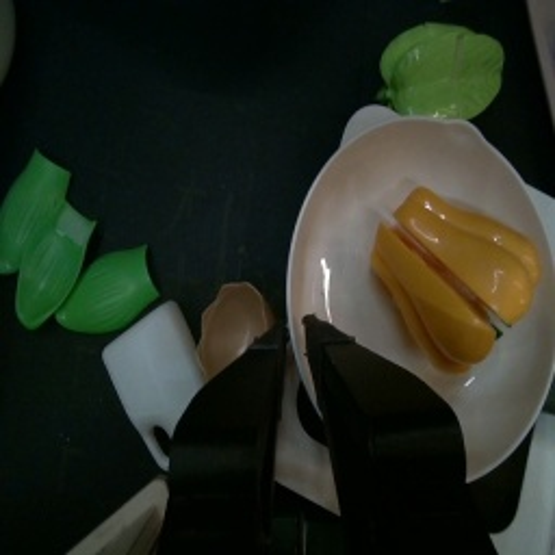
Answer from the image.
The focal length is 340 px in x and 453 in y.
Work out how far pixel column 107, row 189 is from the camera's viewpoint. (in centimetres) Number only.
20.5

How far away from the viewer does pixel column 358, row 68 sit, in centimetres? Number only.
22.2

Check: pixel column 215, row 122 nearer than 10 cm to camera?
nope

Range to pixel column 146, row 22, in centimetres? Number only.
22.1

